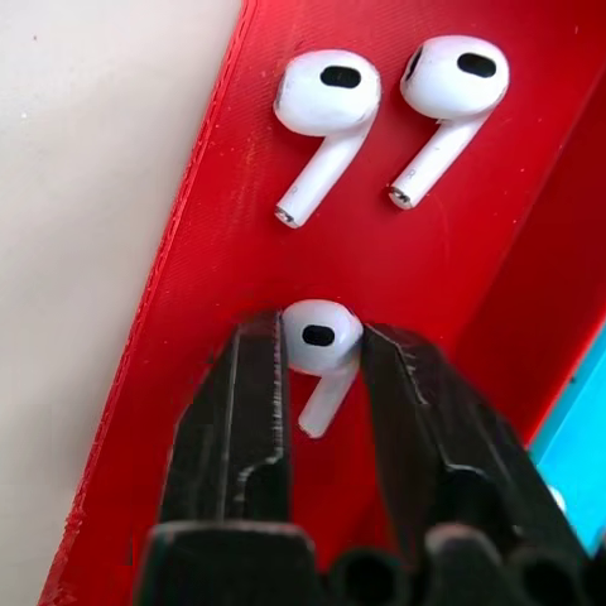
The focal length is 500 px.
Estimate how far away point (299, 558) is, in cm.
4.7
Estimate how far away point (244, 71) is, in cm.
9.0
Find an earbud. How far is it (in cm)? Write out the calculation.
Location: (455, 78)
Opposite edges: (403, 94), (468, 141)
Size in pixels = sqrt((468 - 403)^2 + (141 - 94)^2) = 80 px
Physical size ≈ 1.5 cm
Distance = focal length * physical size / size in pixels = 500 * 1.5 / 80 = 9.4 cm
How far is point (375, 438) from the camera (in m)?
0.087
